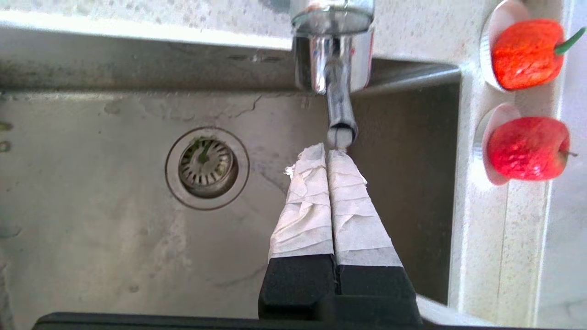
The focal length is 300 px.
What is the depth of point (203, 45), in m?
0.210
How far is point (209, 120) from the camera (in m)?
0.421
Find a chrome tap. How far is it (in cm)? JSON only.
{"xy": [331, 22], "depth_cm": 15.1}
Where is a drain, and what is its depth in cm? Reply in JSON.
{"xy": [207, 165], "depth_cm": 42.7}
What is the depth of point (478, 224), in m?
0.392
